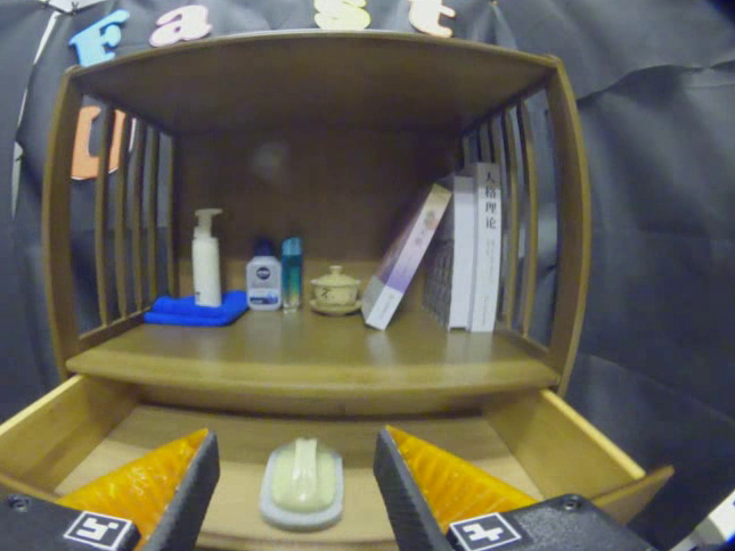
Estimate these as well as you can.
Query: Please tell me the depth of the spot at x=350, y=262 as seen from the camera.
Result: ~65.3 centimetres
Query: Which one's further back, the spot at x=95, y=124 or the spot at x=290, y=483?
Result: the spot at x=95, y=124
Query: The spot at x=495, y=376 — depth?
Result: ~33.8 centimetres
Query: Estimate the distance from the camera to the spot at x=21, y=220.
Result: ~78.9 centimetres
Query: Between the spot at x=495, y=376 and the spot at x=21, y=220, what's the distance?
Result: ~137.8 centimetres
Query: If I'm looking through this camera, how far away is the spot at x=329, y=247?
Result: ~64.7 centimetres
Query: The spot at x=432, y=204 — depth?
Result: ~49.5 centimetres
